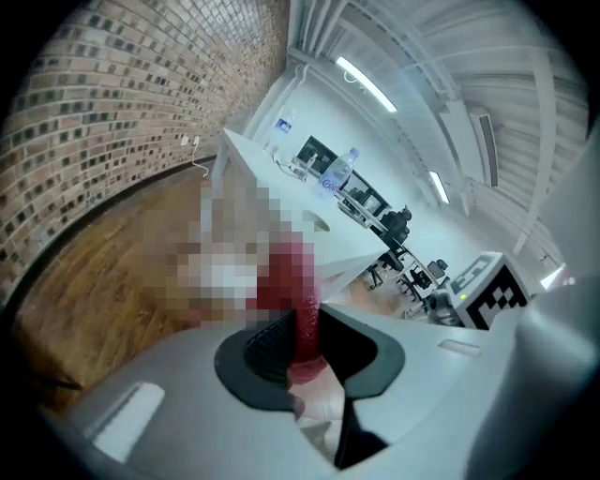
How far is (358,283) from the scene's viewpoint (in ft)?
6.665

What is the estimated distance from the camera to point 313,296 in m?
0.101

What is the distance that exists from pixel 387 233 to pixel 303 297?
2332 millimetres

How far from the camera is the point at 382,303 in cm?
197.2

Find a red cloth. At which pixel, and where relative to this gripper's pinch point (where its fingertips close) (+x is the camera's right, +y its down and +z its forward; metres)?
(306,340), offset (-0.005, 0.023, -0.021)

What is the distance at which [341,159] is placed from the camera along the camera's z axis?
0.413 meters

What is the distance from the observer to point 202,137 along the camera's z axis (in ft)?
4.380

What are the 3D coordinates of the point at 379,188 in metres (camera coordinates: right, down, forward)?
(2.140, -1.297, 3.573)

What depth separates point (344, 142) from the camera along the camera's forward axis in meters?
3.018

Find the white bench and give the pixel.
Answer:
(252,154)

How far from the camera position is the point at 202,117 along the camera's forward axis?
108.5 centimetres

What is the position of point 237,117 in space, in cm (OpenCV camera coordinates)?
(-110.1, -200.9, 187.9)

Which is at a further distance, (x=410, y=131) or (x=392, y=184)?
(x=392, y=184)

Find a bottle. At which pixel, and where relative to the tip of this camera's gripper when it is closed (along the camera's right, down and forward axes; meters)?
[342,171], offset (0.119, -0.257, 0.307)

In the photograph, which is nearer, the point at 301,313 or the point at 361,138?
the point at 301,313

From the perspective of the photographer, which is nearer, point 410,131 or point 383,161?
point 410,131

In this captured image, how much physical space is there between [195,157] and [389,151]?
13.709 feet

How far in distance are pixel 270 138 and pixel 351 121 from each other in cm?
346.2

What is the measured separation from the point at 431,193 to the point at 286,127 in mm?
4622

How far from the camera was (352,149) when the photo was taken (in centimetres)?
40.3
